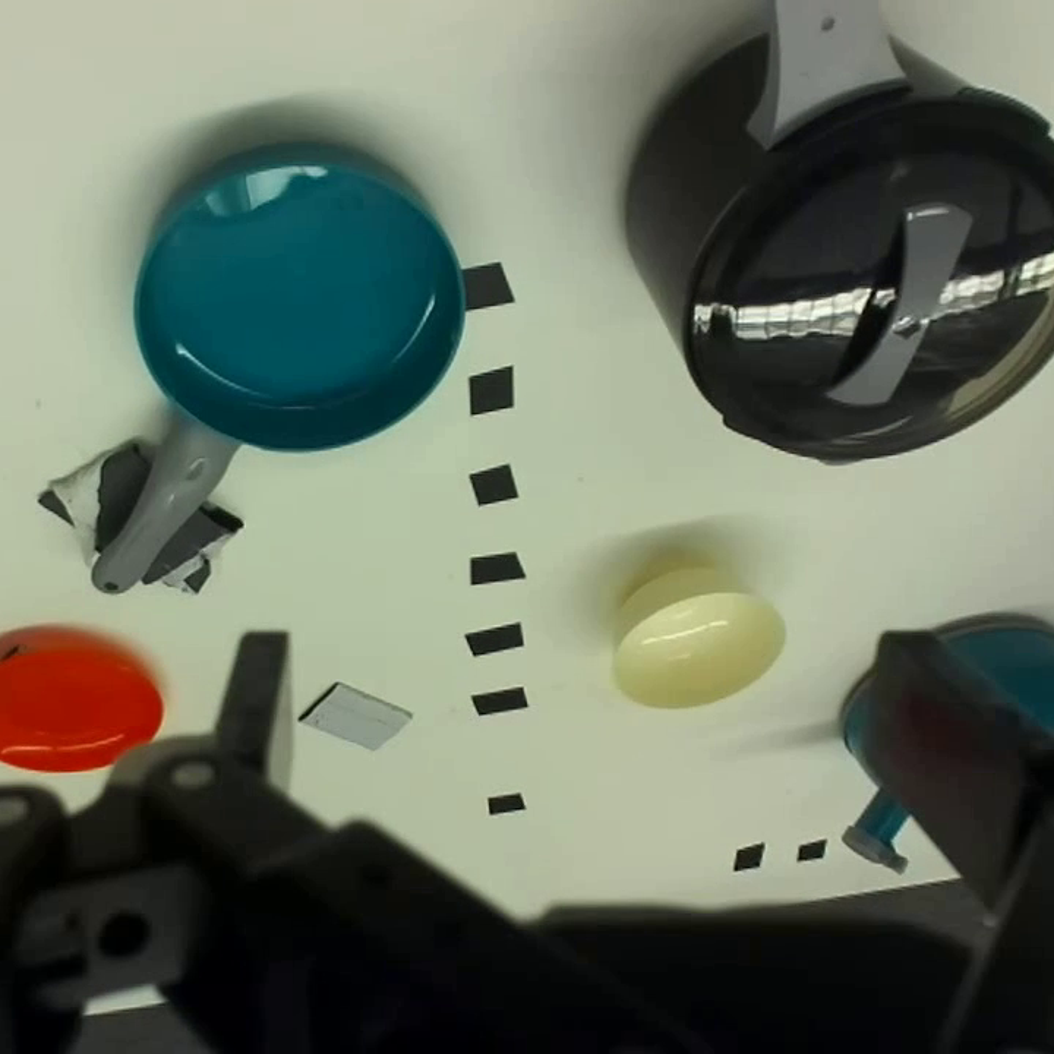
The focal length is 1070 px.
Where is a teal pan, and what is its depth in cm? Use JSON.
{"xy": [306, 293], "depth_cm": 39.0}
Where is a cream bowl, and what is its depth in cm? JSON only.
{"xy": [699, 638], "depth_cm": 50.7}
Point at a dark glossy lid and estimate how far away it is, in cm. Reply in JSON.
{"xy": [905, 300], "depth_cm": 30.5}
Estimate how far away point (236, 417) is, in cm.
40.9
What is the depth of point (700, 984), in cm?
8.8
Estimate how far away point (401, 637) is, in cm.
53.0
